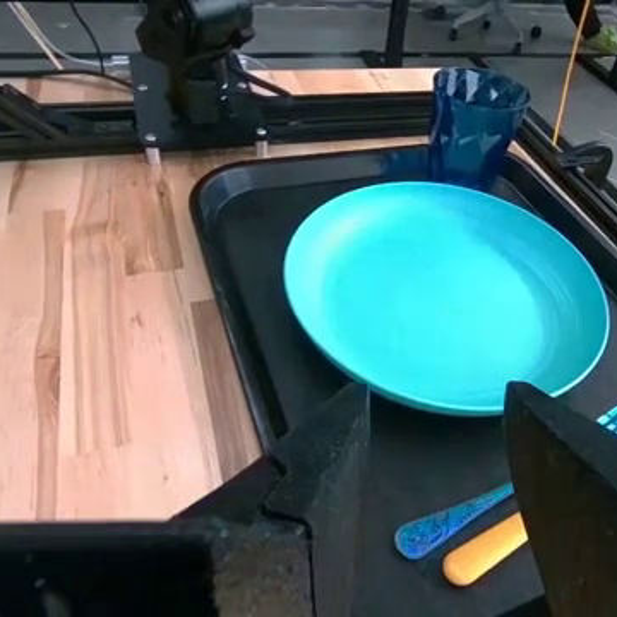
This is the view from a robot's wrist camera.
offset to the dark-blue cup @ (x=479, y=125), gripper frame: 0.07m right, 0.03m up, 0.42m forward
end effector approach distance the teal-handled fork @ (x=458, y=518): 0.17m
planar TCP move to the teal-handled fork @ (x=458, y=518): 0.03m right, 0.18m down
